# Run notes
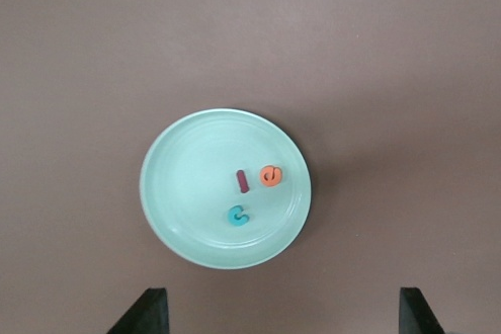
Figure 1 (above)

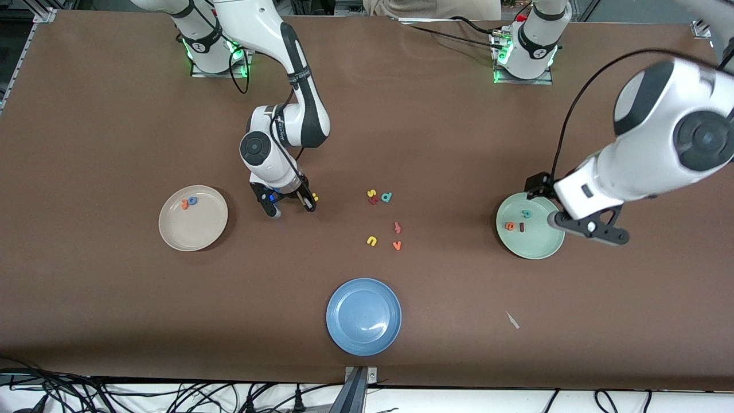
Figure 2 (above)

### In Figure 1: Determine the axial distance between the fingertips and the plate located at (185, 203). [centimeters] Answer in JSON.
{"value_cm": 30.7}

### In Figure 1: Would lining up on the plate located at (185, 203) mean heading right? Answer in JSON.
{"value": false}

